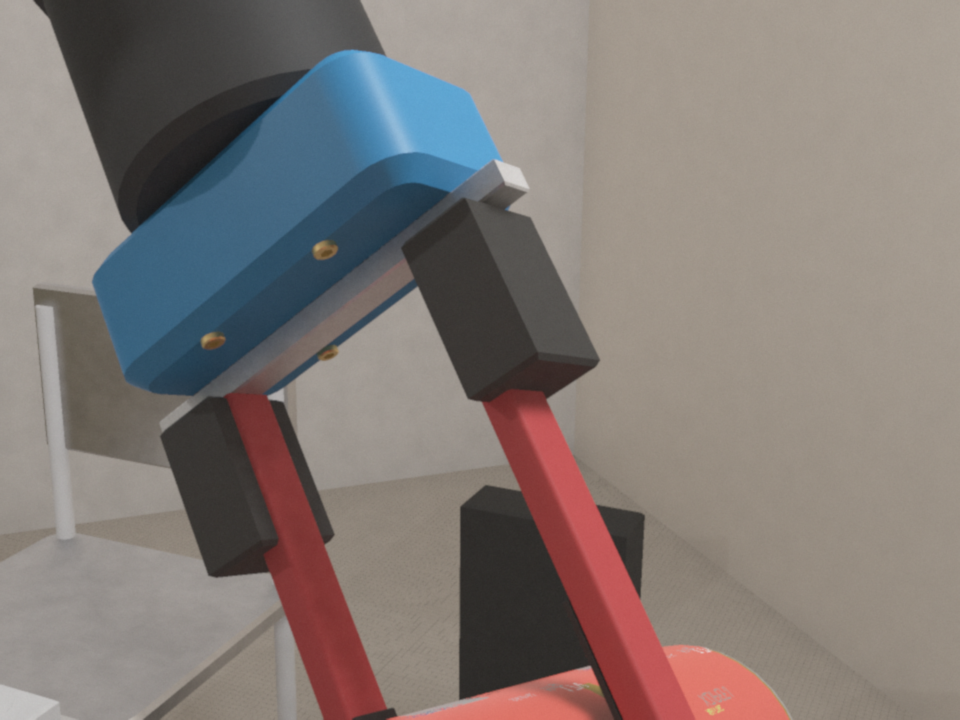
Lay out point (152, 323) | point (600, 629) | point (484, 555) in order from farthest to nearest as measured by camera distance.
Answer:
point (484, 555)
point (152, 323)
point (600, 629)

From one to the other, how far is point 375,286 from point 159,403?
1615 mm

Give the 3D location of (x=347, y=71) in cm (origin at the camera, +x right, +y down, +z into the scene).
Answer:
(-2.5, -5.4, 24.3)

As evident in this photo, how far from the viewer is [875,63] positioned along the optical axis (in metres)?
2.26

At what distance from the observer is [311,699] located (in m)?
2.37

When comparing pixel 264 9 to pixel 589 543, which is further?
pixel 264 9

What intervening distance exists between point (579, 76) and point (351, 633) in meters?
3.12

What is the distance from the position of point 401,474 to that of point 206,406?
3.14m

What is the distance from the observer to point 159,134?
0.25 m

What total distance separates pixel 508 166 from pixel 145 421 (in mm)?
1661

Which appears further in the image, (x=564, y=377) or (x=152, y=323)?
(x=152, y=323)

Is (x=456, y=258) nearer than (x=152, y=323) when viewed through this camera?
Yes

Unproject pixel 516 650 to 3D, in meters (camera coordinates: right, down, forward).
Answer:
(0.045, 0.356, 1.574)

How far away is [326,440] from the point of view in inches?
129.53

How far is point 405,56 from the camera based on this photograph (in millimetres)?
3093

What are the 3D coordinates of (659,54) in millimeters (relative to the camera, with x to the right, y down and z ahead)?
(410, -698, 2940)

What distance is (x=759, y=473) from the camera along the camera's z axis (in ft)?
8.95

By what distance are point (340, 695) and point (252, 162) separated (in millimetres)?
106

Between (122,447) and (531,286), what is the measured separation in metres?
1.71

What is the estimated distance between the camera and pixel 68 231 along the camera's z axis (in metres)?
2.91

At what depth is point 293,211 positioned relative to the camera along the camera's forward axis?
0.805ft

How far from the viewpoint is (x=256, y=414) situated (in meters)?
0.28

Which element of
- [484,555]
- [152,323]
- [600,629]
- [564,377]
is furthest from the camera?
[484,555]
